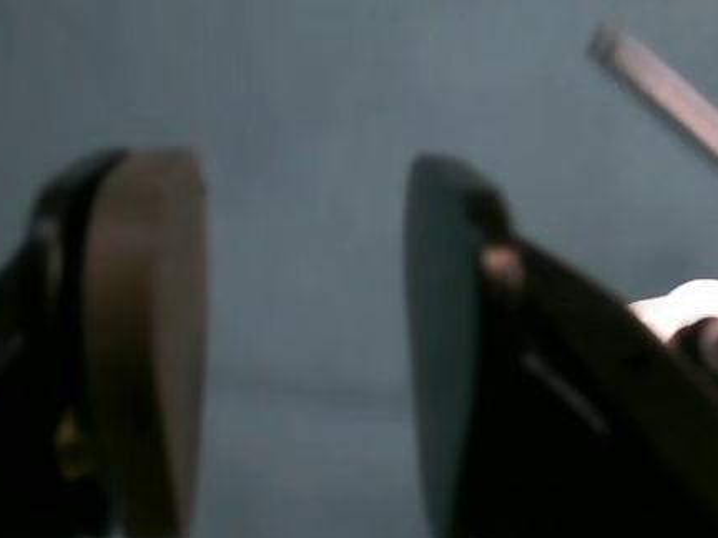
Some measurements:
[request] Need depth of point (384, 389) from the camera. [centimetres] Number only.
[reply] 23.7
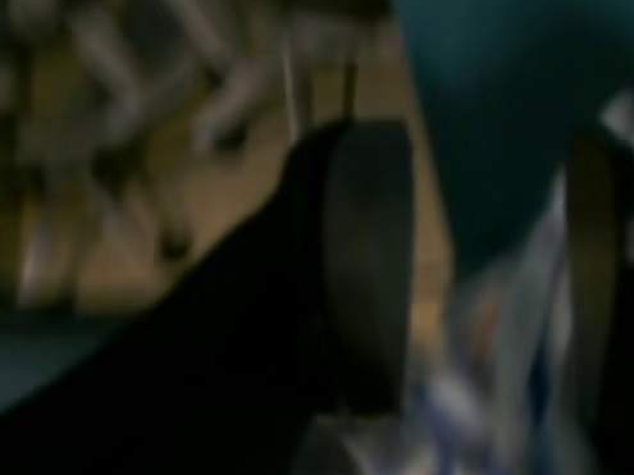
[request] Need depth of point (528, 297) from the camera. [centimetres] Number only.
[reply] 19.5
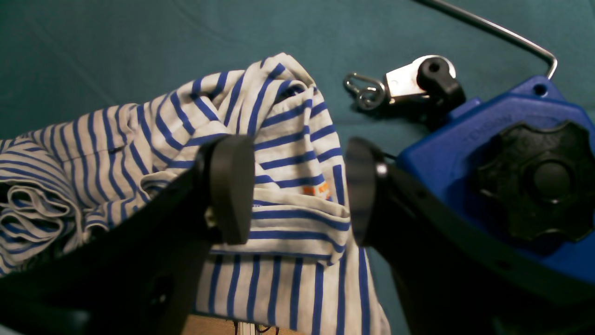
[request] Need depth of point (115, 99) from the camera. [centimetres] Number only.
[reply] 27.2
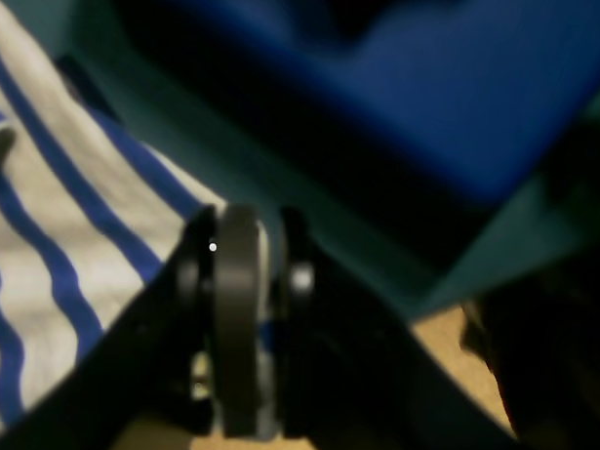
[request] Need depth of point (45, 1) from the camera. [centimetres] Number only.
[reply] 14.3
